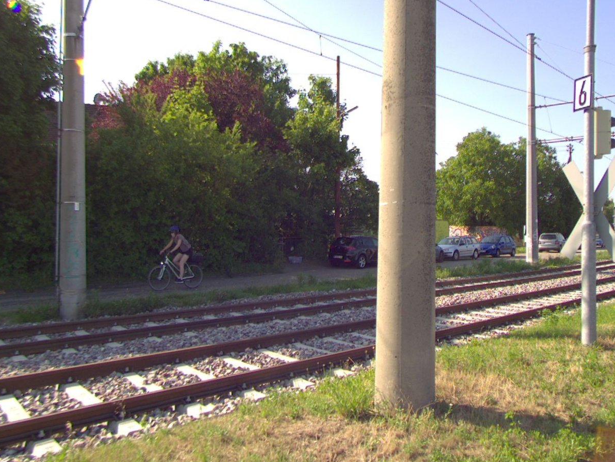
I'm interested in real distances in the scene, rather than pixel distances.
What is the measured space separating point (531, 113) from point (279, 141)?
43.8 ft

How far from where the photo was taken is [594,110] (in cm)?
634

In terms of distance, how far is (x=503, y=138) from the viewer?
59.5m

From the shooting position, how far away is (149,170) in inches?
626

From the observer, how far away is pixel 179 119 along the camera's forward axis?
65.9 ft

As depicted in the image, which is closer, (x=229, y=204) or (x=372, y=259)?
(x=229, y=204)

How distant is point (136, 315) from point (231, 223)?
37.7 ft

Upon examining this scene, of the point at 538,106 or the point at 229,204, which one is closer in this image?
the point at 229,204

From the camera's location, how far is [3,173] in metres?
15.0

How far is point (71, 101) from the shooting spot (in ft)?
32.1

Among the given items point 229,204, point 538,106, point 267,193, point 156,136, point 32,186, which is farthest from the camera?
point 538,106

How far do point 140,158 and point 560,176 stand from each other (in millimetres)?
55750

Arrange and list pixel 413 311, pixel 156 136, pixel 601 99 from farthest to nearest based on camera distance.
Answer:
pixel 156 136, pixel 413 311, pixel 601 99

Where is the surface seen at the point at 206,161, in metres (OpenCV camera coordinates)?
(-3.43, -2.24, 17.15)

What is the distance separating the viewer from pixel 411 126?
12.7 ft

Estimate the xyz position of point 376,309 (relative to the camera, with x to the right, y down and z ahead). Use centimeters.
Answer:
(151, 165, 1121)

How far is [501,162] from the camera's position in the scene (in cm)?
5853

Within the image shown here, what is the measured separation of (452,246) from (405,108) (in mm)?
27822

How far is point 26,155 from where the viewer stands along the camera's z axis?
52.0 ft

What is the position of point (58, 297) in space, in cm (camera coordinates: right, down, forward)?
(-482, 124, 977)

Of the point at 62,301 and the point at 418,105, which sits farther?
the point at 62,301

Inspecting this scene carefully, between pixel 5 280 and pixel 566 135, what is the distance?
23.5 metres

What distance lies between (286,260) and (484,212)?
45228 millimetres
